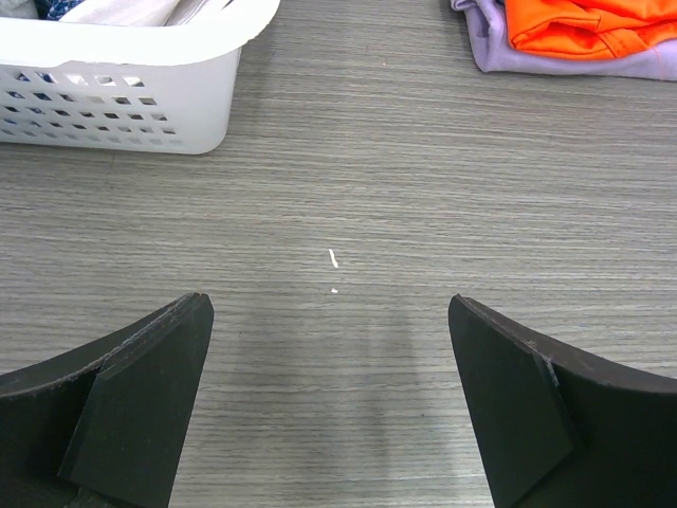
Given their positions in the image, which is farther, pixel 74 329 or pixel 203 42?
pixel 74 329

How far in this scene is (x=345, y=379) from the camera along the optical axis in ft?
0.620

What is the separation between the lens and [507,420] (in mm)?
102

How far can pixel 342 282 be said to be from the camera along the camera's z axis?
20.9 centimetres

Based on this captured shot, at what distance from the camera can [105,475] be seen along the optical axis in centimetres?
8.2

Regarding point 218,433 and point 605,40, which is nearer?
point 218,433

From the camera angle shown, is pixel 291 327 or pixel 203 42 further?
pixel 291 327

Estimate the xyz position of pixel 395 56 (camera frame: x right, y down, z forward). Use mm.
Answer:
(37, -134, 278)

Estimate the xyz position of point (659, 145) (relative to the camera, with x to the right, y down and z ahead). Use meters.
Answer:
(0.207, -0.072, 0.265)

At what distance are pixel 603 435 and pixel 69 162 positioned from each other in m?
0.259

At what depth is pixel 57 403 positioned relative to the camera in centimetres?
6.8

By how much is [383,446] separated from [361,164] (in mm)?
148

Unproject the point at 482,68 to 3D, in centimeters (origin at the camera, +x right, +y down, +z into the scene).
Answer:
(9.5, -12.5, 27.4)

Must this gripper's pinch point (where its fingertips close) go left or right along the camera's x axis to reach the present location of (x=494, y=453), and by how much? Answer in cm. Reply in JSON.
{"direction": "right", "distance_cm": 4.5}

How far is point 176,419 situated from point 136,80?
0.124m

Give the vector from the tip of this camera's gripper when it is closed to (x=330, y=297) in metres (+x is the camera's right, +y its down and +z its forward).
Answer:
(-0.001, 0.002, 0.055)

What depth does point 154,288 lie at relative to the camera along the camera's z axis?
0.199 metres

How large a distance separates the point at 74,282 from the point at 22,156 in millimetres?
84

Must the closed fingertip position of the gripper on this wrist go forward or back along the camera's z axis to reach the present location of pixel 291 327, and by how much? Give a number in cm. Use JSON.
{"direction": "forward", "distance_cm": 4.7}

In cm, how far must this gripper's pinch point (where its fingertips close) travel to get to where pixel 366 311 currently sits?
5.7

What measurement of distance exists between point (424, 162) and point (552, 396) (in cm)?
18.3

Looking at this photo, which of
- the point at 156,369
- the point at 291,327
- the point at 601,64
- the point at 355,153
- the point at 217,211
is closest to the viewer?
the point at 156,369

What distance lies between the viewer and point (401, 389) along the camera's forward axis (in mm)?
189

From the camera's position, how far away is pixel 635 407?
2.32 inches

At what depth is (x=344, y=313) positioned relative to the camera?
0.202 m

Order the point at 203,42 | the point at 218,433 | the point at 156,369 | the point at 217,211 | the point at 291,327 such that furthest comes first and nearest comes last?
the point at 217,211
the point at 291,327
the point at 218,433
the point at 203,42
the point at 156,369

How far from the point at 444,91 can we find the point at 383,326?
0.536ft
